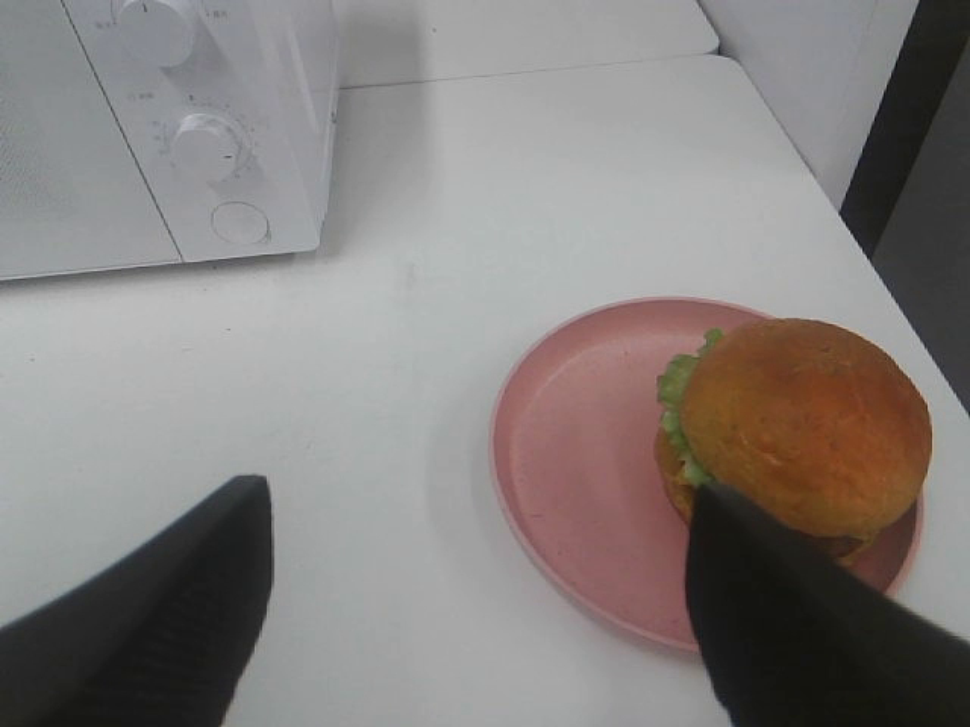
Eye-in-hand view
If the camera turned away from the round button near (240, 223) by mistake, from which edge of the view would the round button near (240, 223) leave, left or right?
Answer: left
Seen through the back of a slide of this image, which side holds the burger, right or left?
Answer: left
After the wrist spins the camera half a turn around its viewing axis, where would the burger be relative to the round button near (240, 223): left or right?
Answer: left
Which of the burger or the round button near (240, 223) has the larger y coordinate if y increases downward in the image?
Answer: the burger
